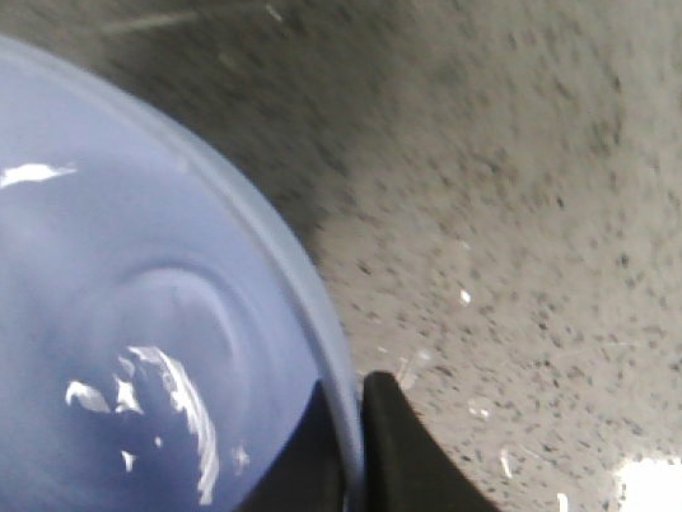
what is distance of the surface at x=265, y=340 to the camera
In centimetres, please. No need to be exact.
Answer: about 15 centimetres
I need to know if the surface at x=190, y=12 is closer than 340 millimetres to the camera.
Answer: yep
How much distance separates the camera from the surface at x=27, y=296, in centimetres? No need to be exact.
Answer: about 15 centimetres
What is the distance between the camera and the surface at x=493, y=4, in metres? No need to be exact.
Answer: about 0.17 metres
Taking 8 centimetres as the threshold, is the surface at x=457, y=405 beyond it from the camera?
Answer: yep
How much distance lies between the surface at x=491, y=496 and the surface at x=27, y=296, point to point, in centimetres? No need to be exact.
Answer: about 14 centimetres
